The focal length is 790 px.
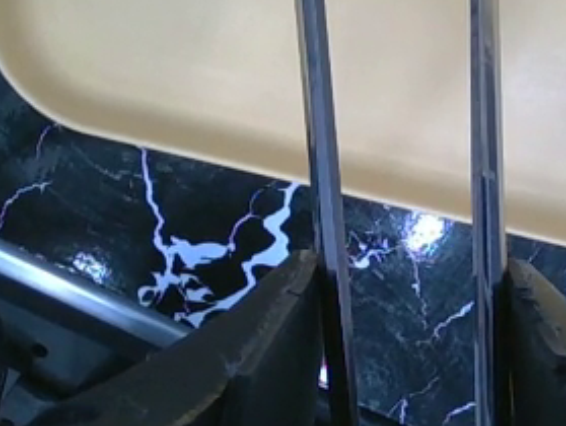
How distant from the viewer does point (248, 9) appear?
23.8 centimetres

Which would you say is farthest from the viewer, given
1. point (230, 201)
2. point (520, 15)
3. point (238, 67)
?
point (230, 201)

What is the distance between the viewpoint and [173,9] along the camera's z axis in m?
0.24

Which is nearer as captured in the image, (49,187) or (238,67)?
(238,67)

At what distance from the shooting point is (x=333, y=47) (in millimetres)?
237

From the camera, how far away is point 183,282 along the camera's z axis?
29.1cm

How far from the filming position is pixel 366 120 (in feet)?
0.81

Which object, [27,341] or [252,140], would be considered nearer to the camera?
[252,140]

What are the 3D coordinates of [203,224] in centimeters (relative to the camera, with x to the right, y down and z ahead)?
(-2.6, 0.3, 27.8)

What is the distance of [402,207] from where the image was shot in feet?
0.86

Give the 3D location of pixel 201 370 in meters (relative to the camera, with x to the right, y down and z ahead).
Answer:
(-0.009, 0.018, 0.093)

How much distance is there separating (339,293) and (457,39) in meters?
0.12

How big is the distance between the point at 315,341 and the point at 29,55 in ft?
0.52

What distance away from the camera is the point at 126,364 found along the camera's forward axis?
0.984ft

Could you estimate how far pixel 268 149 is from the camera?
25.4cm

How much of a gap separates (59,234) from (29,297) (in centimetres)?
2.8

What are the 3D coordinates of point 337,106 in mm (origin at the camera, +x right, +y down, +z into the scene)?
(17, -33, 246)

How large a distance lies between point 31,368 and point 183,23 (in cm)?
14.7

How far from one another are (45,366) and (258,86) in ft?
0.45

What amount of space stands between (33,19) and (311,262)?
0.495 ft

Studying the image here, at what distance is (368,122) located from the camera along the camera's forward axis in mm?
247

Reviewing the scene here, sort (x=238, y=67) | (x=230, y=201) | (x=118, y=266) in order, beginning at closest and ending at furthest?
(x=238, y=67) → (x=230, y=201) → (x=118, y=266)

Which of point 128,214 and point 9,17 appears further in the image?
point 128,214
